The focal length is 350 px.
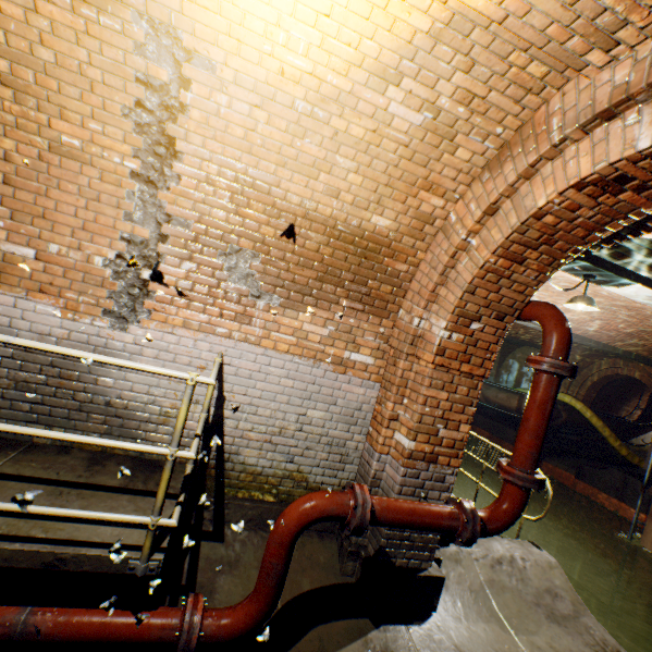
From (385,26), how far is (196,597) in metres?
4.15

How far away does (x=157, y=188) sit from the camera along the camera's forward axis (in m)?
3.18

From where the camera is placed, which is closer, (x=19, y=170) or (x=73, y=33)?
(x=73, y=33)

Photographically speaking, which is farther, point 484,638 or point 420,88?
point 484,638

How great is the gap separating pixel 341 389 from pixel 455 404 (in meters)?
1.23

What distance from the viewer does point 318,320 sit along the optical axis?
12.5ft

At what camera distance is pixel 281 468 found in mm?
3869

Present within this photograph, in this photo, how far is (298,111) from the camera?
9.34 ft

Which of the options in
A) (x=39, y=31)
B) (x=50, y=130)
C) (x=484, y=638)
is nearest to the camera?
(x=39, y=31)

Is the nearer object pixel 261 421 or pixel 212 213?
pixel 212 213

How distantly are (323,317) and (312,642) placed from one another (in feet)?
9.60

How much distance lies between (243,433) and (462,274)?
2.77 metres

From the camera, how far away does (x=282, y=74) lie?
8.70ft

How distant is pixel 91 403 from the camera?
11.0ft

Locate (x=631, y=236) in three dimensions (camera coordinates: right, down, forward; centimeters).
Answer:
(326, -95, 371)

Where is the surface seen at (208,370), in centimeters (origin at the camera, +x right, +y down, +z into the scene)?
(-121, 47, 360)

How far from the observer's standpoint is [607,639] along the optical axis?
3872mm

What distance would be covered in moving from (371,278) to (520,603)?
4.16 meters

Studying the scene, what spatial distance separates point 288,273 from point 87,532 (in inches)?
104

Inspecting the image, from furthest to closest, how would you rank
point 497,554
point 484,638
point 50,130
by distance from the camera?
point 497,554
point 484,638
point 50,130

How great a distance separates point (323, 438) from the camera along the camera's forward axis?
3.97 meters

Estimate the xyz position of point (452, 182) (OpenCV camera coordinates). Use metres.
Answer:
(1.17, -1.33, 3.25)

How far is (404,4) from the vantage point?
2195 mm
